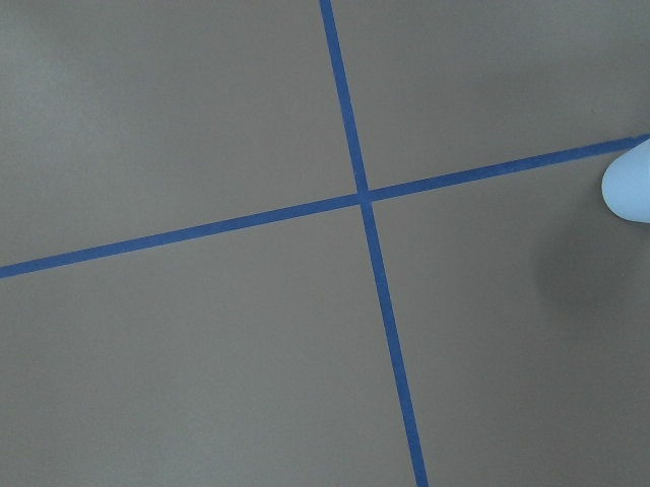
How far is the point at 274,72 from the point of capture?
41.8 centimetres

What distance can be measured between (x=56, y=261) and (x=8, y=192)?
7.7 cm

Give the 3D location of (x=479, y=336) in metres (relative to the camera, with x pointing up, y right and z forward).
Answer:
(-0.078, 0.133, 0.406)

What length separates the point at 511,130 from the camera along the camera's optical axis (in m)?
0.408

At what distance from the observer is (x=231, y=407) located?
0.415 m

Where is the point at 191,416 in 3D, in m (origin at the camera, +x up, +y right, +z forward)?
(-0.151, -0.118, 0.416)

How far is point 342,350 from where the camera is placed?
0.411m

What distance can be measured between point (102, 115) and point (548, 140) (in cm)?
39.5

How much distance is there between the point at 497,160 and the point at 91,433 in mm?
431

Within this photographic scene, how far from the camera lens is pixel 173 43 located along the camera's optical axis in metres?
0.422

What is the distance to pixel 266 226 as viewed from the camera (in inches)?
16.37

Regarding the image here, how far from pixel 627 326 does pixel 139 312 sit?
0.423 metres

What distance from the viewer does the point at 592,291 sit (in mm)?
402

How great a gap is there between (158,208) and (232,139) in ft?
0.294

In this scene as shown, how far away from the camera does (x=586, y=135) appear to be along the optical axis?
0.404 metres

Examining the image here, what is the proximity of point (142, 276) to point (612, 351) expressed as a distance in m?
0.413

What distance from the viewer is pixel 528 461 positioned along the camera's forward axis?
1.320 feet

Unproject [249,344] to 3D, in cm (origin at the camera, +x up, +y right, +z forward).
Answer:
(-8.7, -6.7, 41.5)
